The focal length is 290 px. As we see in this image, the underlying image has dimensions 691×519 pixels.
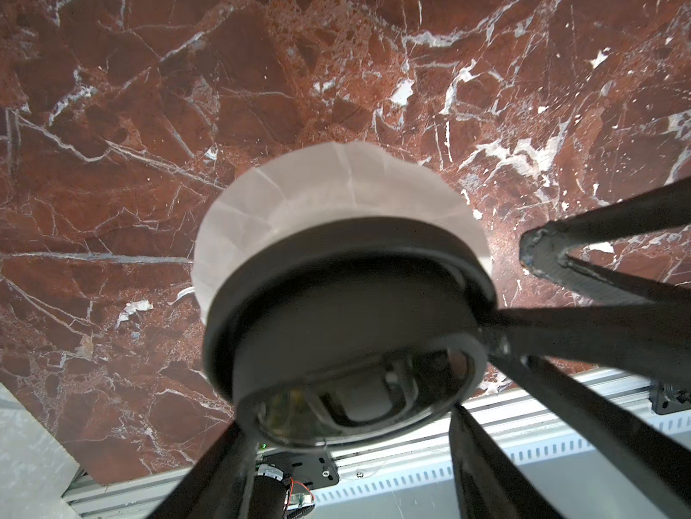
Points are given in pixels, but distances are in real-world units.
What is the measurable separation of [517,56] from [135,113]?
1.047 ft

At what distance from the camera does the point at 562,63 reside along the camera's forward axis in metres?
0.23

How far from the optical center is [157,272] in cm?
30.5

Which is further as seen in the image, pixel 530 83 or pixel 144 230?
pixel 144 230

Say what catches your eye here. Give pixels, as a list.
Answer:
- black lid (340, 292)
- leak-proof paper (296, 192)

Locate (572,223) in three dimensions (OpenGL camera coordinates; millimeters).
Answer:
(79, 12, -100)

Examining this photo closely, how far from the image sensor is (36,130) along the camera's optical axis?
256 mm

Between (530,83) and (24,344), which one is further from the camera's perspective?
(24,344)

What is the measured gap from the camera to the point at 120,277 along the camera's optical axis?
12.13 inches

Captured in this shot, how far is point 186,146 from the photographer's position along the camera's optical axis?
0.26m

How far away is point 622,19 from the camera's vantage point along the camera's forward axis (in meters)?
0.22

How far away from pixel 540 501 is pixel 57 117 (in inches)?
15.06

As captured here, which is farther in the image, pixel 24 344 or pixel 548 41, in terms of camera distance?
pixel 24 344

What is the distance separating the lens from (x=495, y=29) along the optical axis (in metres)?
0.22

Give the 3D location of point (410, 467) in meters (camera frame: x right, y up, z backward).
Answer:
(0.091, -0.273, -0.406)

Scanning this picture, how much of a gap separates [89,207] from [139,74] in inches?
5.07

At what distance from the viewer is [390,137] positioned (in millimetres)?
253

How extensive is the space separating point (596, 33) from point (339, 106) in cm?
20.7
